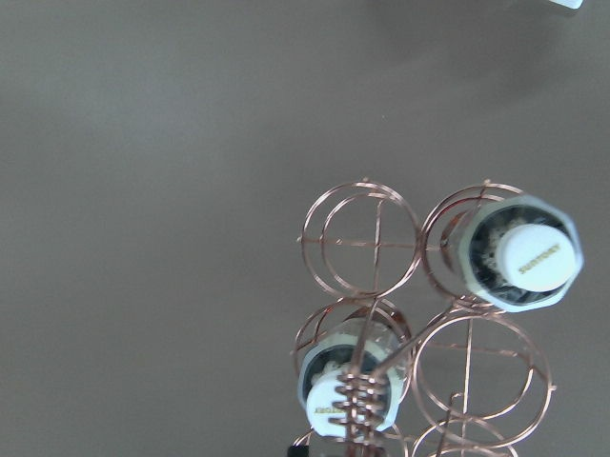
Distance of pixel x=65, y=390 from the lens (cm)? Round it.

Around 61 cm.

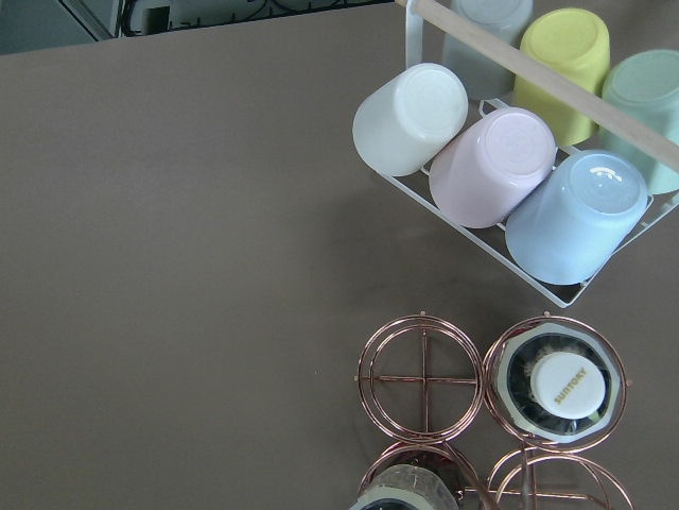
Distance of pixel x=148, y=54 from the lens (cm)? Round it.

Around 59 cm.

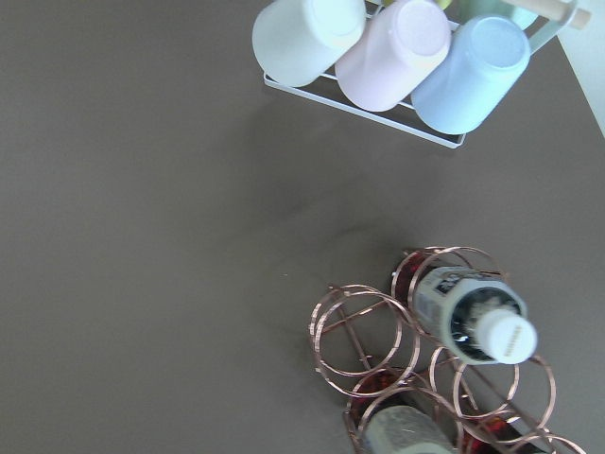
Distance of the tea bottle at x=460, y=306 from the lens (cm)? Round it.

Around 31 cm.

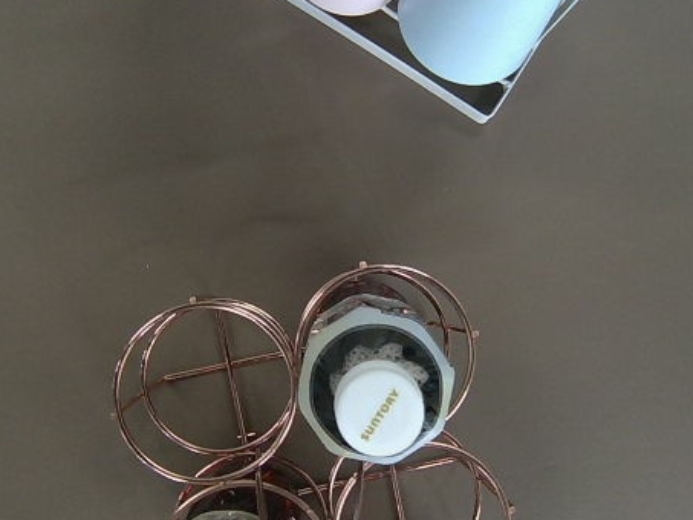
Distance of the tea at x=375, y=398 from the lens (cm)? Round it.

Around 24 cm.

